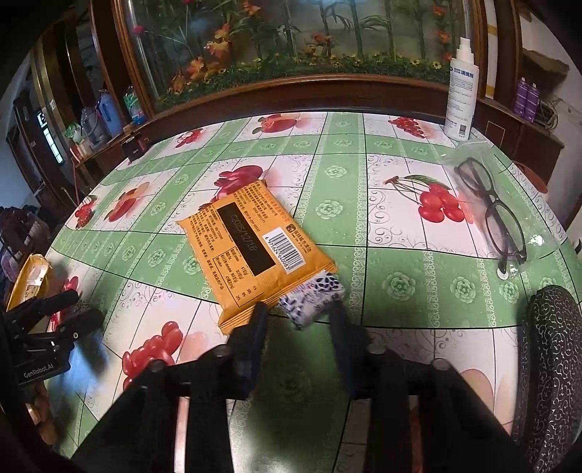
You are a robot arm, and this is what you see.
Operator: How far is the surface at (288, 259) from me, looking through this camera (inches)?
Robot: Its depth is about 5.3 in.
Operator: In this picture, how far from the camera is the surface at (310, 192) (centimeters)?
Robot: Approximately 20.2 cm.
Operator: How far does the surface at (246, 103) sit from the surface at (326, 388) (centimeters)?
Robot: ~114.4 cm
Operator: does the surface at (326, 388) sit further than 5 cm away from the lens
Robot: yes
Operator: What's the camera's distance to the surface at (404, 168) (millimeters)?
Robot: Close to 209 mm.
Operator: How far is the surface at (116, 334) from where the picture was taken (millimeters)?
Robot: I'd estimate 131 mm.
